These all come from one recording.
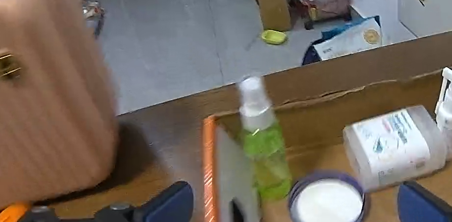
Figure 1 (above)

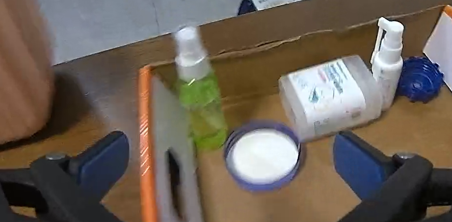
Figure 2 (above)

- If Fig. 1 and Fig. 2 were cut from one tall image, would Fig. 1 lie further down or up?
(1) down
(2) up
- 2
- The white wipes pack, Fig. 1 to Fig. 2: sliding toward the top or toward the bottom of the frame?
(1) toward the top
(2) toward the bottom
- 1
